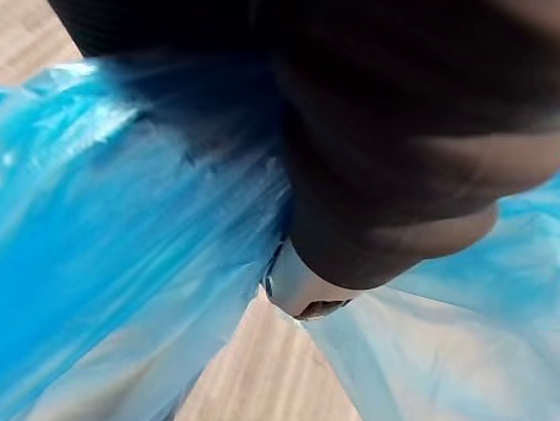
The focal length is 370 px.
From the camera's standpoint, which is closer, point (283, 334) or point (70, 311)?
point (70, 311)

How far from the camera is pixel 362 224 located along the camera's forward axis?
7.9 cm

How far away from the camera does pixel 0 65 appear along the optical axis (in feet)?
2.129

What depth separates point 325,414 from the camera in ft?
2.822

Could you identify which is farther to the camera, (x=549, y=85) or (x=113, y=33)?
(x=113, y=33)

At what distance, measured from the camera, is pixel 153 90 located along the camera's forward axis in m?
0.082

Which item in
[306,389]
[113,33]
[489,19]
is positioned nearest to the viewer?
[489,19]

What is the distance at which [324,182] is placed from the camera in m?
0.077

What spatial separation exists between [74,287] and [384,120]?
76 mm

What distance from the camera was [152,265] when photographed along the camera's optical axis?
3.66 inches

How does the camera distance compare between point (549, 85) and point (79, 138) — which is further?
point (79, 138)

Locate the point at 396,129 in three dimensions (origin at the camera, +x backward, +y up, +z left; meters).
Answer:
(-0.061, 0.013, -0.019)

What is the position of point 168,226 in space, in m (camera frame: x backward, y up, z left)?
(-0.092, -0.004, 0.027)

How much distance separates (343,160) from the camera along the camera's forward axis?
0.070 m

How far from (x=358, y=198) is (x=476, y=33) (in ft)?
0.114

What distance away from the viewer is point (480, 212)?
8.2cm

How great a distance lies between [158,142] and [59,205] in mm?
25

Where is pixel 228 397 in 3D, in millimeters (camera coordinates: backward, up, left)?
(-711, -368, 102)

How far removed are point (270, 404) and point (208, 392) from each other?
157mm

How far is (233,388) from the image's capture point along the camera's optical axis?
72.6 cm

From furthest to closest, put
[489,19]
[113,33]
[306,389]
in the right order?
1. [306,389]
2. [113,33]
3. [489,19]

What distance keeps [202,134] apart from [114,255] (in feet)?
0.114

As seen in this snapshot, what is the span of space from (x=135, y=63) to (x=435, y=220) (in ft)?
0.229
